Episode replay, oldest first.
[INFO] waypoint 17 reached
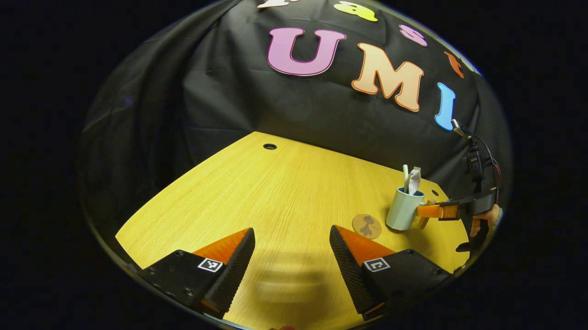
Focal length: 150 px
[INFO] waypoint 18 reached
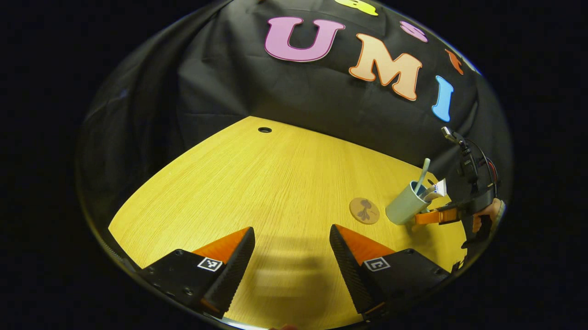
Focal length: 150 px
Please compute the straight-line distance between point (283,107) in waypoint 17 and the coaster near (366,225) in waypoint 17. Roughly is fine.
~55 cm.

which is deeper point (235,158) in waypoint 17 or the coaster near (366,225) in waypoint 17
Point (235,158) in waypoint 17.

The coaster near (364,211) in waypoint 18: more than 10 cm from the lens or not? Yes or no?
Yes.

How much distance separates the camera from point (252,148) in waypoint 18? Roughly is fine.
~42 cm.

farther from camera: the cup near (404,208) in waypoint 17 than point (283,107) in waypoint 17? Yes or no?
No.

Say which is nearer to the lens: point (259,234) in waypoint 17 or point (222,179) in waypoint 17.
Point (259,234) in waypoint 17.

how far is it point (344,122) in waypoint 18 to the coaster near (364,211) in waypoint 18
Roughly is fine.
~42 cm.

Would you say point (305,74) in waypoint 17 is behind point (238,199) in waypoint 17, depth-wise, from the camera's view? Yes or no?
Yes.

